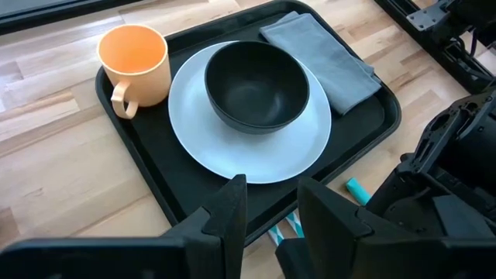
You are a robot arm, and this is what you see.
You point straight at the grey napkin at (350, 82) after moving 18 centimeters right and 0 centimeters up.
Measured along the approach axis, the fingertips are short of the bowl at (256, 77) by 34 centimeters.
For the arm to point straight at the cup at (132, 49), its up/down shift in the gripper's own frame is 6 centimeters up.
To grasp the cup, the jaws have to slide left.
